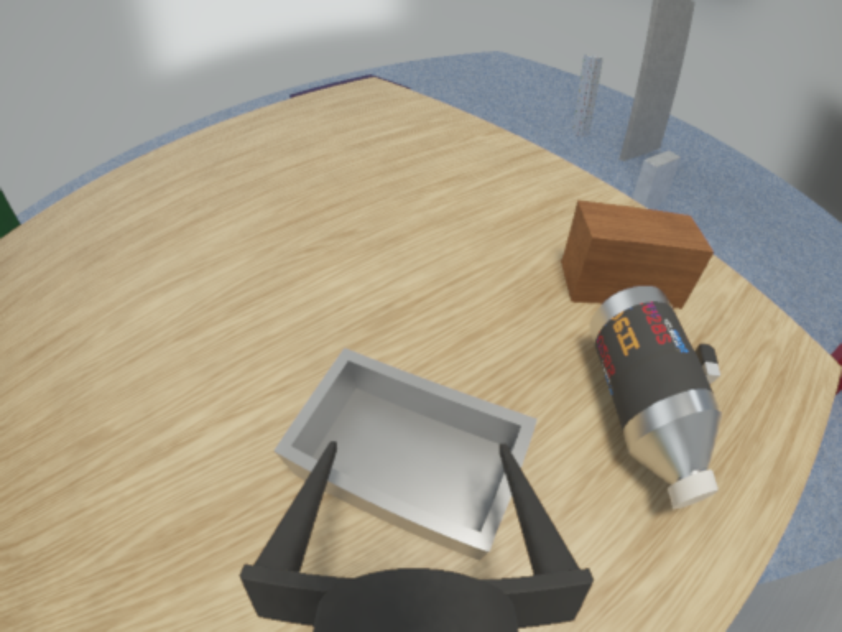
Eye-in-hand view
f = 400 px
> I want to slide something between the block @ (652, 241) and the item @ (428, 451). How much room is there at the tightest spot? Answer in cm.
14.4 centimeters
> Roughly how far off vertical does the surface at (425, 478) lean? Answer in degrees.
90 deg
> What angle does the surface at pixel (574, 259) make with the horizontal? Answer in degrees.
90 deg
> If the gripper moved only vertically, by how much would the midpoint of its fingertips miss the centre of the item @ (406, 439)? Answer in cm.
1.8 centimeters
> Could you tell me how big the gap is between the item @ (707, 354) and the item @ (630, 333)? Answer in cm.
3.9 centimeters
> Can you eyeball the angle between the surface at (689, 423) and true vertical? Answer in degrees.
52 deg
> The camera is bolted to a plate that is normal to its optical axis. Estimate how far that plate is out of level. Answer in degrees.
41 deg
